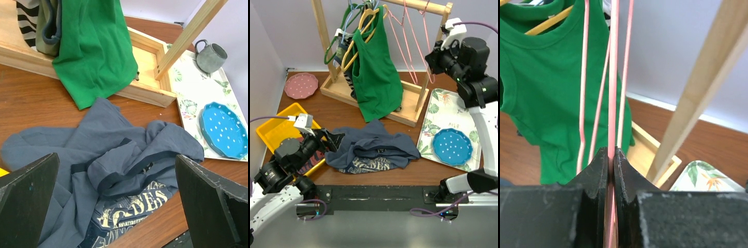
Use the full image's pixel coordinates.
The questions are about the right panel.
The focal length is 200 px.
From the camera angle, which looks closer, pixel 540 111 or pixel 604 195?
pixel 604 195

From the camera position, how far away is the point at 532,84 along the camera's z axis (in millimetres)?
368

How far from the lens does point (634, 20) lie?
51.3 cm

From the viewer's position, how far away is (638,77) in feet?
2.230

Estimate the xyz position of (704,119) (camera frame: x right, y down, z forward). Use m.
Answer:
(0.268, -0.014, 0.689)

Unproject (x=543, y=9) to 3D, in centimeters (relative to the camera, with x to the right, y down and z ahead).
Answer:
(-13.4, -19.0, 33.1)

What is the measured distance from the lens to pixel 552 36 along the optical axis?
36.4 cm

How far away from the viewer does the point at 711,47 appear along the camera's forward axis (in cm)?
12.7

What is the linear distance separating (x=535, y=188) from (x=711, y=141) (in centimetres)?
68.0

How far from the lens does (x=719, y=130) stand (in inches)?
26.25

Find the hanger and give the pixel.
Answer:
(613, 62)

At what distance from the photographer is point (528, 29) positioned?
34.2 centimetres

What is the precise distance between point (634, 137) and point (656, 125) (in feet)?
0.297

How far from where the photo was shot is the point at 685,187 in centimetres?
57.1

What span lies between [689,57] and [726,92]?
0.161 metres

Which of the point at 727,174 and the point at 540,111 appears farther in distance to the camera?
the point at 727,174

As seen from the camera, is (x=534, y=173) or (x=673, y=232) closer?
(x=673, y=232)

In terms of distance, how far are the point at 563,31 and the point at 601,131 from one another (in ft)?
0.870
